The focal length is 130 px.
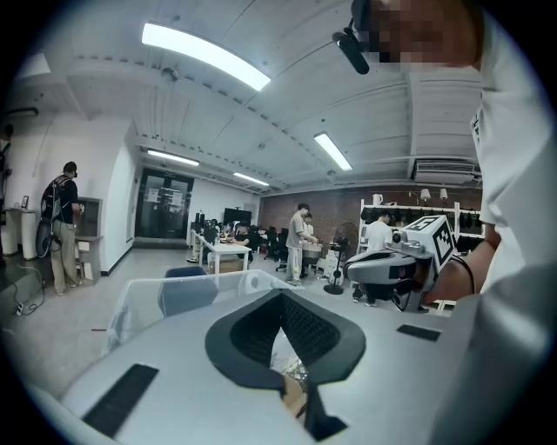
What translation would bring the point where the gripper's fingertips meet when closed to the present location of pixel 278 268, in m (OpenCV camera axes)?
(0.021, 1.283, 3.555)

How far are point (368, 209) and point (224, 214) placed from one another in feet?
15.51

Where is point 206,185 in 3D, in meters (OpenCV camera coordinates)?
(-2.782, -1.468, 4.656)

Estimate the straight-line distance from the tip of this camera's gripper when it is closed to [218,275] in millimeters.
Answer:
590

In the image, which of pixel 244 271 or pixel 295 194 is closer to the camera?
pixel 244 271

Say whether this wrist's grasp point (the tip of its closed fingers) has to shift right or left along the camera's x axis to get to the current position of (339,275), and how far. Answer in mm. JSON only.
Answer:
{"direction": "right", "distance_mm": 1351}

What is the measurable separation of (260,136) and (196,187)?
3489mm

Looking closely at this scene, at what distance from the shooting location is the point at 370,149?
6.890ft

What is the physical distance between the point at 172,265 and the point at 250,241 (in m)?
2.06

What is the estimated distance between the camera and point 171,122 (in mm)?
1686

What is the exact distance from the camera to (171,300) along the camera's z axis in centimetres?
40.4

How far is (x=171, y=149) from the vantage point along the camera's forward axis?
95.75 inches

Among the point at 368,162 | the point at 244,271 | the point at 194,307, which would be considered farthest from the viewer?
the point at 368,162

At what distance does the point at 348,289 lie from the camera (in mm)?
2506

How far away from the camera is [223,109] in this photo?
1.49m

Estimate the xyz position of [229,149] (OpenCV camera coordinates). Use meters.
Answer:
(-1.177, -1.778, 2.832)

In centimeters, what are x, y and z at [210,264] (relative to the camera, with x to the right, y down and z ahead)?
(-107.9, 66.7, 190.3)

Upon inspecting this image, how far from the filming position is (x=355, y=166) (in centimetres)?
291.5

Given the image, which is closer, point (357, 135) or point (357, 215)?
point (357, 135)

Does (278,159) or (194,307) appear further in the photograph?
(278,159)

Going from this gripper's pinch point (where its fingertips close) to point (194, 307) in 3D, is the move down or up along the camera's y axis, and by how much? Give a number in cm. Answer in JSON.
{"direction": "down", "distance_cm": 32.5}

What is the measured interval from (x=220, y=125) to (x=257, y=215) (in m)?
4.40

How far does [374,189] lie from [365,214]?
109.7 cm

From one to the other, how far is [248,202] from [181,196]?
279.0cm

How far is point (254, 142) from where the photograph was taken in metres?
2.53

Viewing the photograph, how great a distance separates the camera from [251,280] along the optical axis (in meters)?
0.68

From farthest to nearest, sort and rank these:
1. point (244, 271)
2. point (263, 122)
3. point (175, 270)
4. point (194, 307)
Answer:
point (263, 122), point (175, 270), point (244, 271), point (194, 307)
